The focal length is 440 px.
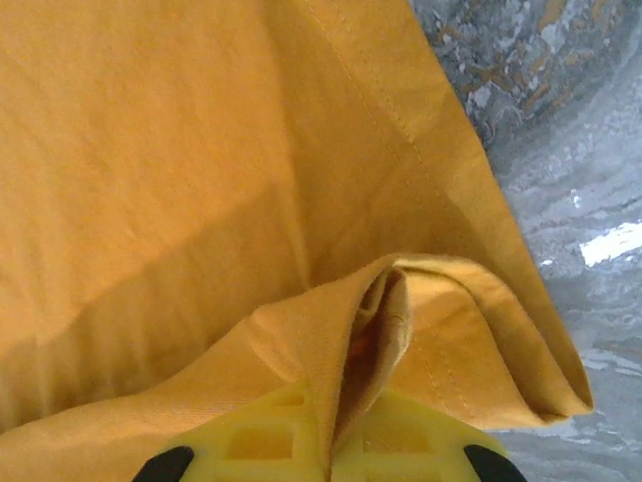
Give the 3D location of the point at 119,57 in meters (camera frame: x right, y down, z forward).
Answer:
(-0.063, -0.058, 0.135)

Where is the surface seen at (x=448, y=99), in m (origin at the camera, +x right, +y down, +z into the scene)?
(0.034, -0.037, 0.113)

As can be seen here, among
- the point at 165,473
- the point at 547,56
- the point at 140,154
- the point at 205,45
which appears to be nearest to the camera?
the point at 165,473

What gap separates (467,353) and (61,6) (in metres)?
0.16

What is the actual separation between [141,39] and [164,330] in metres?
0.11

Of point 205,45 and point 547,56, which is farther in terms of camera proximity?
point 205,45

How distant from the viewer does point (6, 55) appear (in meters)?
0.15

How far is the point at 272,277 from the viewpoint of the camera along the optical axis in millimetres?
152

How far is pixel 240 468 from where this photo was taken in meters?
0.06

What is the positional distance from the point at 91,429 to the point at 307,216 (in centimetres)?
13.3

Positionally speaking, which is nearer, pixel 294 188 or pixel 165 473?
pixel 165 473

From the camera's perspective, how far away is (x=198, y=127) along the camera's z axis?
13.7 cm

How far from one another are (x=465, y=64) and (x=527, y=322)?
0.07 meters

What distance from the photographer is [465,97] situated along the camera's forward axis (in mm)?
112

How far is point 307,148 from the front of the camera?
0.425ft

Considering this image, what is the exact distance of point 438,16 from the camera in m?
0.11

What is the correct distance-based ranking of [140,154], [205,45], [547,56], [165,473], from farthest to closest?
1. [140,154]
2. [205,45]
3. [547,56]
4. [165,473]

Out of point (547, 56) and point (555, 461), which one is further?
point (555, 461)

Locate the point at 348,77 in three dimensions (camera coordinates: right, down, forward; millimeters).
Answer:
(8, -45, 118)

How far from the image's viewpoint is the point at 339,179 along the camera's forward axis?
13.0 centimetres

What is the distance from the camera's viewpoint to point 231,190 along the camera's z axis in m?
0.14

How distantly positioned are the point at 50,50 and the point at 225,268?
9.2 cm

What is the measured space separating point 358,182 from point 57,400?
7.70 inches
